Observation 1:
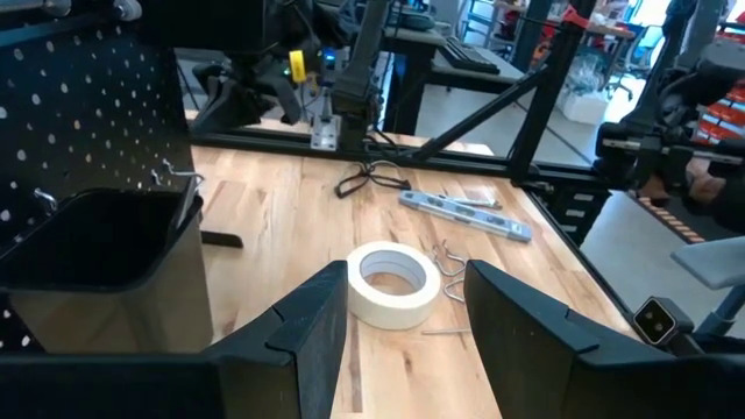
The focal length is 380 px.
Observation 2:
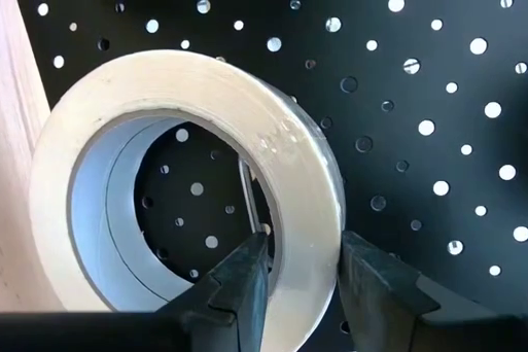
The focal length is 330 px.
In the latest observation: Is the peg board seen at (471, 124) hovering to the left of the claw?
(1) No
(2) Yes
1

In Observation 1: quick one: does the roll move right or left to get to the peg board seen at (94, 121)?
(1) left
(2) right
1

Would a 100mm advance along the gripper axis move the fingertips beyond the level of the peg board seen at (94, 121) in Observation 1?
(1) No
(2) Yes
1

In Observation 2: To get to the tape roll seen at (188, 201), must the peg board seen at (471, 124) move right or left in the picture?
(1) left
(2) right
1

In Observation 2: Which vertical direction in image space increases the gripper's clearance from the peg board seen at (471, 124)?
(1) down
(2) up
1

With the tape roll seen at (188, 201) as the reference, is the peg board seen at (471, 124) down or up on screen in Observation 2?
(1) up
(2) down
1

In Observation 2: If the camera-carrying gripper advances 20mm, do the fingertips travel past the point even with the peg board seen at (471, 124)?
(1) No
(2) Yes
1

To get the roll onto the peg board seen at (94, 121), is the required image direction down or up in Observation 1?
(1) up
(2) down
1

